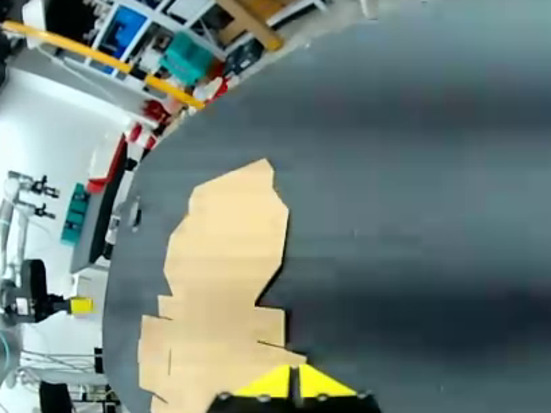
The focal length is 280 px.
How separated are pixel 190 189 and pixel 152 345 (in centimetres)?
28.5

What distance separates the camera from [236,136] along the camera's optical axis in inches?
17.72

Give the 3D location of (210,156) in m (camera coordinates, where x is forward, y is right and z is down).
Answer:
(0.489, -0.114, -0.091)

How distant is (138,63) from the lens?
0.950 metres

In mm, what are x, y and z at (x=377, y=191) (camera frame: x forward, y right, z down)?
(240, 90, -15)

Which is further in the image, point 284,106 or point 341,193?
point 284,106

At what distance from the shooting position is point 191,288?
0.383 m

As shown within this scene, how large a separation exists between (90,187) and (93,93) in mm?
2268

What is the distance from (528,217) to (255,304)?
27.3 centimetres

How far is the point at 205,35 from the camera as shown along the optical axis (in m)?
2.501

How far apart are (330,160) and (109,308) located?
737 mm

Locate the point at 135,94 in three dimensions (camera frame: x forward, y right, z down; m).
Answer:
(3.104, -1.772, -1.501)

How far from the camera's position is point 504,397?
0.107 metres

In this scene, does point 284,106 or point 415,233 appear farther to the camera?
point 284,106

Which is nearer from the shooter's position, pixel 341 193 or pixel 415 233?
pixel 415 233

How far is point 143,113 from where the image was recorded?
10.606 ft

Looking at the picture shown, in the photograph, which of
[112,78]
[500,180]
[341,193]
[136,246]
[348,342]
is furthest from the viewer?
[112,78]

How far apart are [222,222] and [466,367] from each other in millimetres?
329

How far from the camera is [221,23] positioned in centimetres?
246.1

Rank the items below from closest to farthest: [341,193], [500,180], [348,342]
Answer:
[500,180], [348,342], [341,193]

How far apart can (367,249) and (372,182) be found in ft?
0.207

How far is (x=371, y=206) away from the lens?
0.785 ft

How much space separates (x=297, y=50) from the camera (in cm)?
43.8
